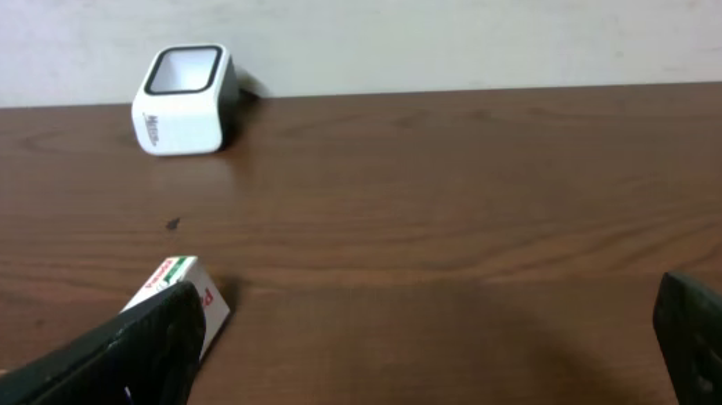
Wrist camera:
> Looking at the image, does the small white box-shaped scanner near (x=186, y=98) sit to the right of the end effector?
No.
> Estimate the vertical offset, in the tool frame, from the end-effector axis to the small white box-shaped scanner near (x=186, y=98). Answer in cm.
Down by 6.8 centimetres.
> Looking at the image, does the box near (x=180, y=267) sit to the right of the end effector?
No.
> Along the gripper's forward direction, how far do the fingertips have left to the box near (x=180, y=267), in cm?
Approximately 14.1 centimetres.
